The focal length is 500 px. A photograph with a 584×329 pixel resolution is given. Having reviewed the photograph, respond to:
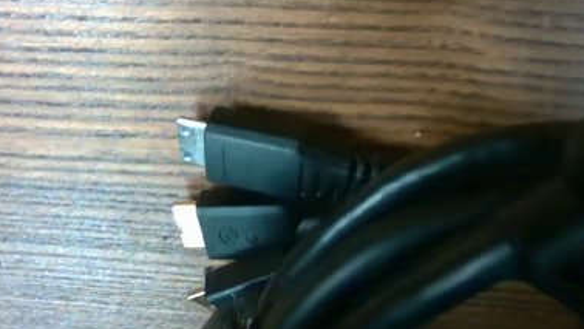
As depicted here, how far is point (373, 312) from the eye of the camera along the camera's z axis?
0.070 m

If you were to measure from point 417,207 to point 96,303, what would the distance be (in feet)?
0.284

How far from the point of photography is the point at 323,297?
7.6 centimetres

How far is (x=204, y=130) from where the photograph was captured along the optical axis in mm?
99

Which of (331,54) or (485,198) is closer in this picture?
(485,198)

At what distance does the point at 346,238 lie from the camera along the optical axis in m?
0.080

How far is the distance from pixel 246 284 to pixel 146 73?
1.85 inches

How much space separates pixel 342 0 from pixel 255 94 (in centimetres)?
2.4

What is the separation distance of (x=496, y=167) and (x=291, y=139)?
0.123ft

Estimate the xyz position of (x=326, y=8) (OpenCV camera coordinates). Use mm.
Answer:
(6, -29, 92)

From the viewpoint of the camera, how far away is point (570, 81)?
9.4cm

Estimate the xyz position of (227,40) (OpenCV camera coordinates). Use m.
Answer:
(-0.012, -0.024, 0.096)

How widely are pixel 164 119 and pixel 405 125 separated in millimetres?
49

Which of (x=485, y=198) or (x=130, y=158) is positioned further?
(x=130, y=158)

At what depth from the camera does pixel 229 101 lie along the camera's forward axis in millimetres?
100

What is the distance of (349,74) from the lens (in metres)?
0.097

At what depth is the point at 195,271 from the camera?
0.117 meters

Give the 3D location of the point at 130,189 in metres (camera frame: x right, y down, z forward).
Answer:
(-0.035, 0.005, 0.110)

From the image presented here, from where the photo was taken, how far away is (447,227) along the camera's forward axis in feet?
0.231
